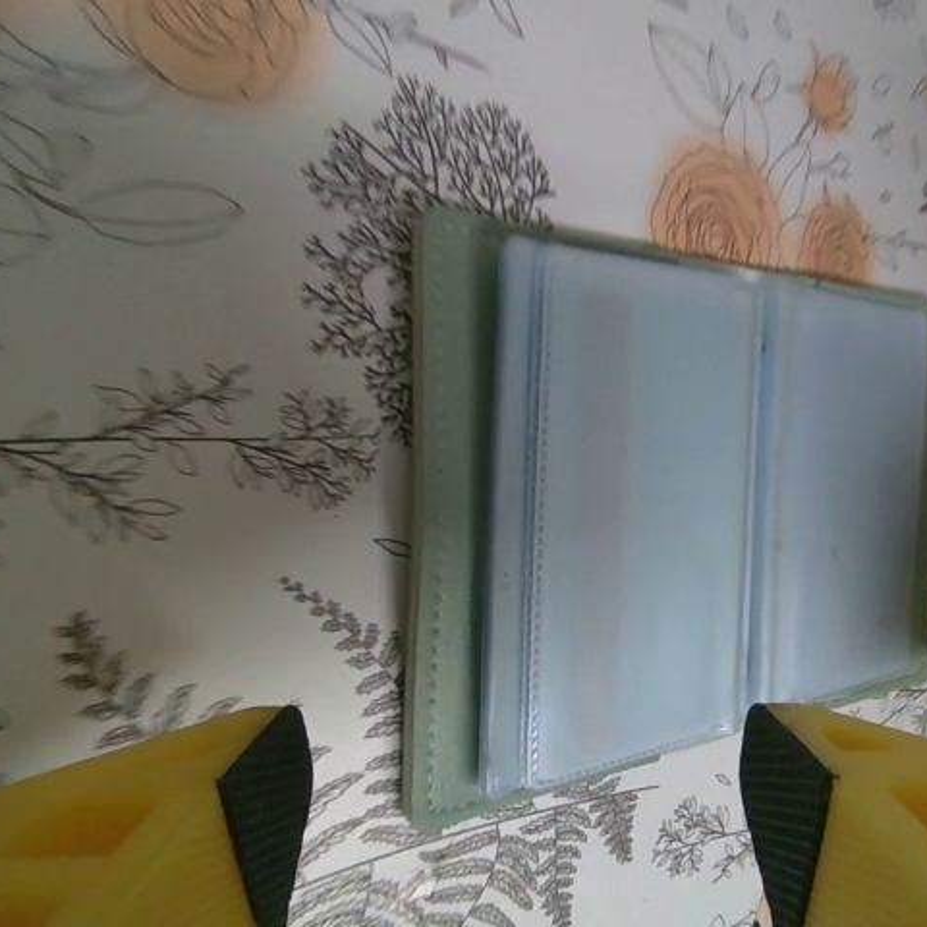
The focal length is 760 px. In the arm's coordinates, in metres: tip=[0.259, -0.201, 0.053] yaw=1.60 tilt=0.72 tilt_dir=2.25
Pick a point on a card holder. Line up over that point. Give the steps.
Card holder: pixel (707, 435)
Where the gripper would land: (396, 667)
Error right in the picture ≈ 0.065 m
Error up in the picture ≈ 0.037 m
Picture right, in the arm's axes = (cos(yaw), sin(yaw)) = (cos(1.60), sin(1.60)) = (-0.029, 1.000)
Picture up, in the arm's axes = (-sin(yaw), cos(yaw)) = (-1.000, -0.029)
Move = error right * picture right + error up * picture up = 0.065 * (-0.029, 1.000) + 0.037 * (-1.000, -0.029) = (-0.039, 0.064) m
Goal = tip + move = (0.259, -0.201) + (-0.039, 0.064) = (0.220, -0.137) m
Distance to move = sqrt((-0.039)^2 + 0.064^2) = 0.075 m
Lined up to begin with (within 0.02 m)? 0.075 >= 0.02, so no
